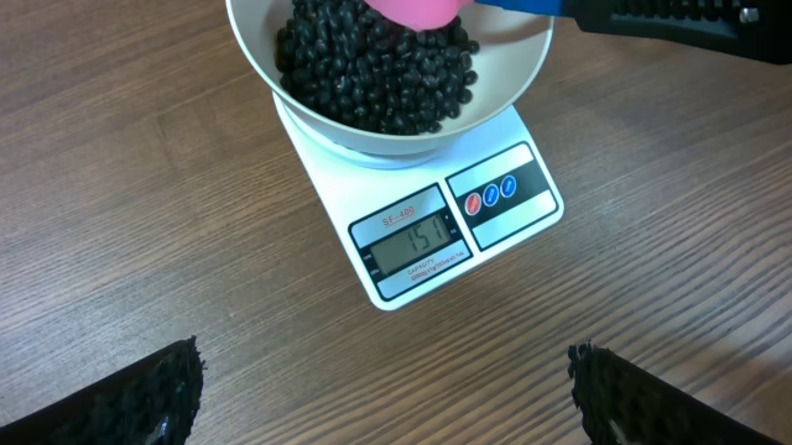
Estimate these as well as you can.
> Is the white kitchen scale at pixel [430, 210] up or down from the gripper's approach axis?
You'd move down.
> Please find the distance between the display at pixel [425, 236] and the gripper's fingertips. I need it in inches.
I estimate 6.9 in.
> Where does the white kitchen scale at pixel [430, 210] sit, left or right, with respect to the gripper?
Looks like right.
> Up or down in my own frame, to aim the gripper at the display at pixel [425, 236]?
It's down.
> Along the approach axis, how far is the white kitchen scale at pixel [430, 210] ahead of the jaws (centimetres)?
Roughly 17.3 cm.
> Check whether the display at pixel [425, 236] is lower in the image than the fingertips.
No.
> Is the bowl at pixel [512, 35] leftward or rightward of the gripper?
right
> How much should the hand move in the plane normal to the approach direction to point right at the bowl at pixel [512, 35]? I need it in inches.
You'd move 2.8 in to the right and 2.7 in up.
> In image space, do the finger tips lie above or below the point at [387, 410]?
The finger tips appear above the point at [387, 410] in the picture.
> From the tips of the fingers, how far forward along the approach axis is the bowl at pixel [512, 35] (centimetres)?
It's 19.7 cm.
